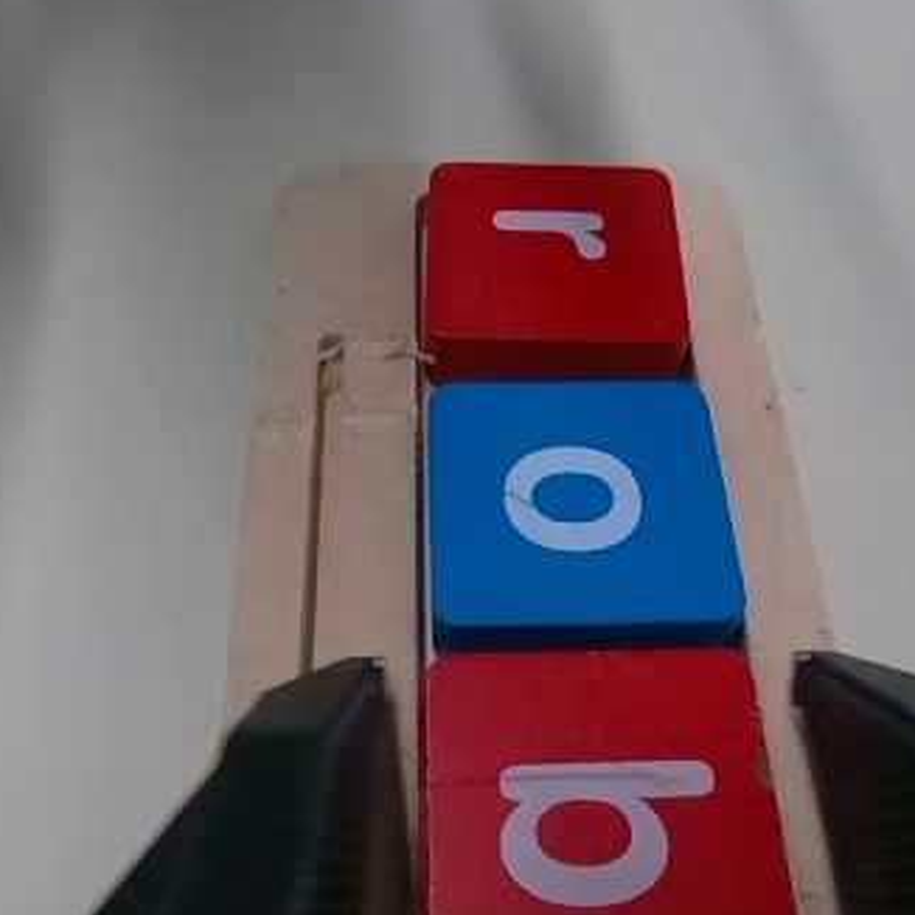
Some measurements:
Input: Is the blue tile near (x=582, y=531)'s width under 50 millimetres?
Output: Yes.
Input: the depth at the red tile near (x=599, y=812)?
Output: Around 93 millimetres.
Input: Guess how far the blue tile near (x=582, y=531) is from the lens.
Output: Depth: 106 millimetres.
